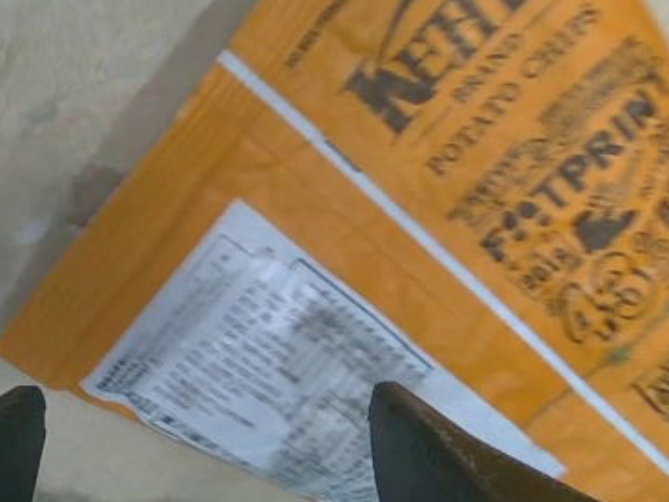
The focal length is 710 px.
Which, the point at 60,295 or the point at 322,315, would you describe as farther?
the point at 322,315

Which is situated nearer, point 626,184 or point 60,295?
point 60,295

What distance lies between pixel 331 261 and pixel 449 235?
0.032 m

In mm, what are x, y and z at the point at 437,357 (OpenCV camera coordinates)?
(28, 30, 204)

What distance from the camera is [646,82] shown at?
189 mm

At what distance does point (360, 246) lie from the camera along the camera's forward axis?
7.27 inches

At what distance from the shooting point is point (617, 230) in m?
0.202

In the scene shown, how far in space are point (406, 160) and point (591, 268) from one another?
0.212 ft

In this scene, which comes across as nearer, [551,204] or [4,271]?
[4,271]

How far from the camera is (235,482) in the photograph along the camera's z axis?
0.222 metres

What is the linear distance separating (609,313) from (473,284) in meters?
0.045

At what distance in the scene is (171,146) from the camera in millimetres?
160

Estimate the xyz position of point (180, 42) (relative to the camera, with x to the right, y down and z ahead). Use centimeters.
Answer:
(-3.6, -4.8, 16.2)

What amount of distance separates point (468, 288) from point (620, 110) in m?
0.058

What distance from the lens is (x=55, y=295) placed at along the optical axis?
6.48 inches

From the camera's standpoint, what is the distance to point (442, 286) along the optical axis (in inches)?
7.69

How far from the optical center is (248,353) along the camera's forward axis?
0.612ft

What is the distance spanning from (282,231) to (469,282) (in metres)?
0.055

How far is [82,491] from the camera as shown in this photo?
198mm

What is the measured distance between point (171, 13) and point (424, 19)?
5.8 centimetres

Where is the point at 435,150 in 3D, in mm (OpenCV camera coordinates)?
(24, -25, 180)
